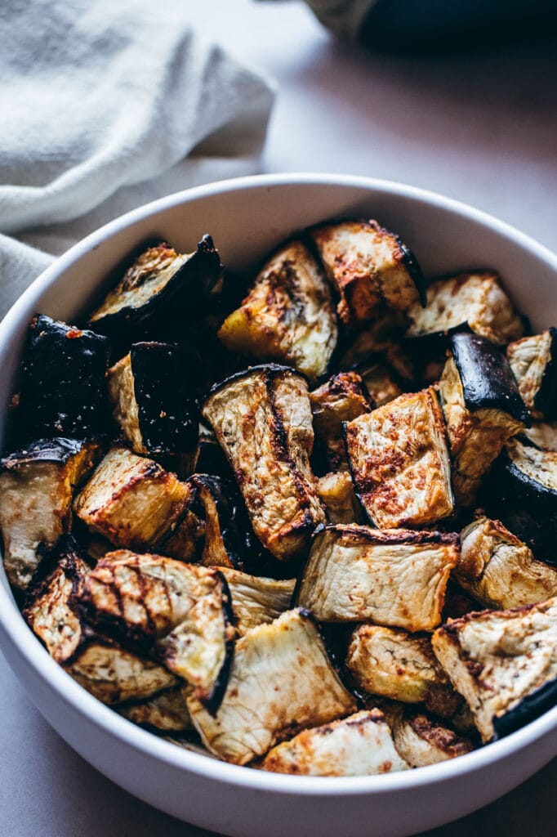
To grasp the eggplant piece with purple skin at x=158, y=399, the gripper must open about 2.1 centimetres.
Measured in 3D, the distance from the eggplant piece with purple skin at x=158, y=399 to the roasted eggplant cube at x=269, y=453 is 2.9 centimetres.
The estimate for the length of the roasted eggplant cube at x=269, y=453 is 4.6 centimetres.
